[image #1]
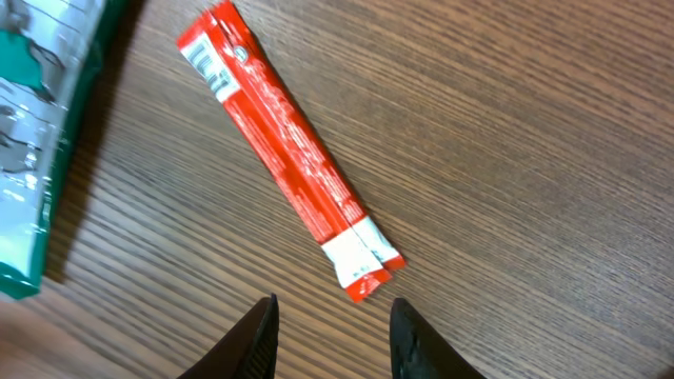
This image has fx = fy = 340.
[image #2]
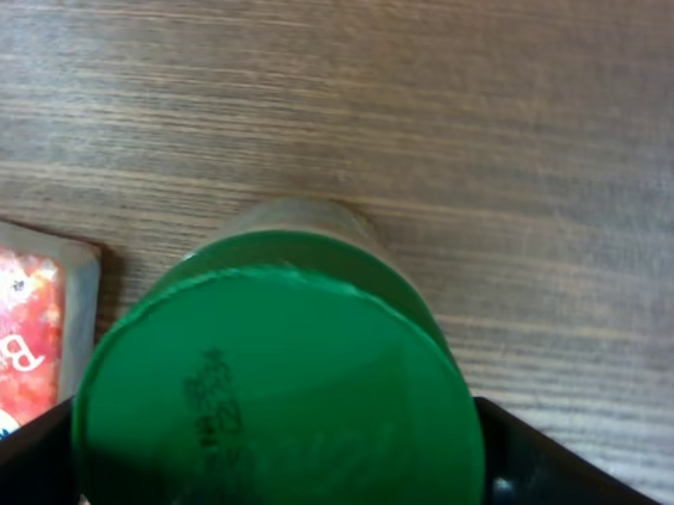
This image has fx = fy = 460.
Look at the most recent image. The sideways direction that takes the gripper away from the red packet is right.
